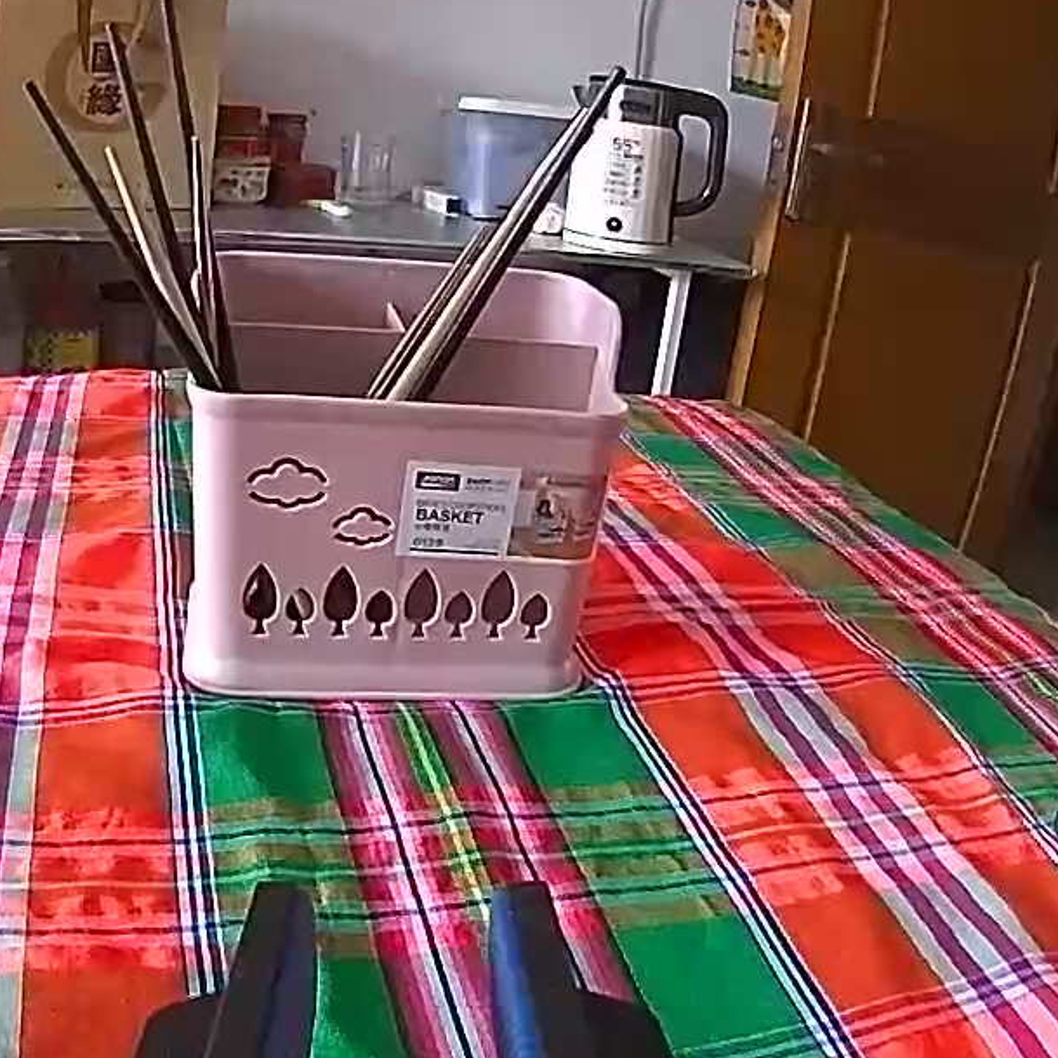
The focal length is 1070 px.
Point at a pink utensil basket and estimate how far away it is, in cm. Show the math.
Location: (370, 546)
Endpoints: (194, 474), (607, 480)
Size in the image = √((607 - 194)² + (480 - 474)²) = 413 px
Actual size ≈ 13.9 cm
Distance from the camera = focal length · actual size / size in the image = 1070 · 13.9 / 413 = 36.0 cm
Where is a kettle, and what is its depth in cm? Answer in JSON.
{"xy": [621, 186], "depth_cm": 130.1}
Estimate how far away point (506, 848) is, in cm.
31.8
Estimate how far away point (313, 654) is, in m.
0.380
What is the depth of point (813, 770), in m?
0.368
